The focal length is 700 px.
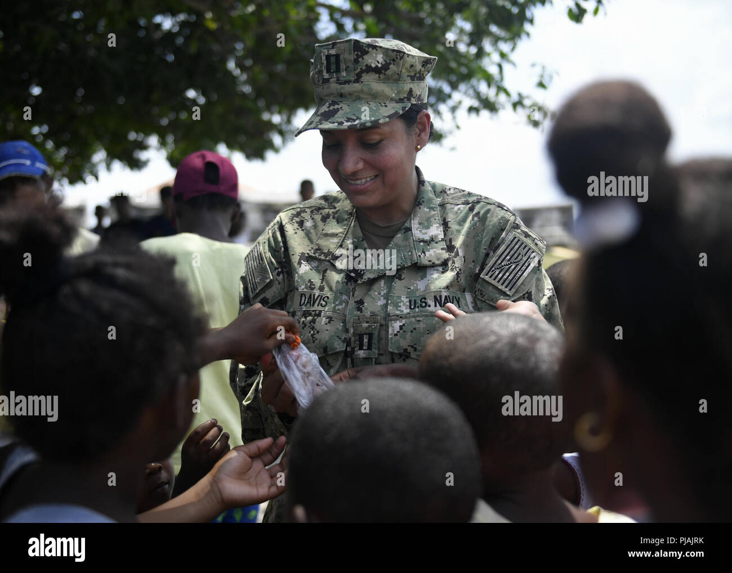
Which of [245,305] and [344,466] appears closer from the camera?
[344,466]

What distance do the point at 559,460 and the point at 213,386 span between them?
6.13ft

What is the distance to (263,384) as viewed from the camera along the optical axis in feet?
7.89

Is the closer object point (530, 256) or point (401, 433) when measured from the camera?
point (401, 433)

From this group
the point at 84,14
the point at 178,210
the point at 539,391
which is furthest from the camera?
the point at 84,14

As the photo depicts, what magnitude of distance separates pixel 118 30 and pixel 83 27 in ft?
1.39

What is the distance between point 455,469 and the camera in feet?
4.69

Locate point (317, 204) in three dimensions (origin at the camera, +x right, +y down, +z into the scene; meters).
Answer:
(-0.20, -0.34, 2.86)

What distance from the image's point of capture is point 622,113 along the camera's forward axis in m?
1.18

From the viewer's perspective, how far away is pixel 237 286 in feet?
11.7

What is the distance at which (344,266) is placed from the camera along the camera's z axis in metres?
2.60

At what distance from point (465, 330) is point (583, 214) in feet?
2.33

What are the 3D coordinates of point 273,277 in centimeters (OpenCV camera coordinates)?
(-35, -3, 264)

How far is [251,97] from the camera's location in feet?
28.5

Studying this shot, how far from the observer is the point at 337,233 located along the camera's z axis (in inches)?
106

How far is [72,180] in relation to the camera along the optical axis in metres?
11.1

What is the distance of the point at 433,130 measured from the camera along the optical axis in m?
2.84

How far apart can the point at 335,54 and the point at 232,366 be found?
1.29 m

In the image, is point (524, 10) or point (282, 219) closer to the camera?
point (282, 219)

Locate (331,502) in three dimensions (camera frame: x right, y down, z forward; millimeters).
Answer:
(-69, 431, 1401)

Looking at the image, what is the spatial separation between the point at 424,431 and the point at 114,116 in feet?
25.1

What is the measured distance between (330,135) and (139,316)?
1396mm

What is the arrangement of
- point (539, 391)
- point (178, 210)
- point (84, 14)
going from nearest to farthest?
point (539, 391), point (178, 210), point (84, 14)
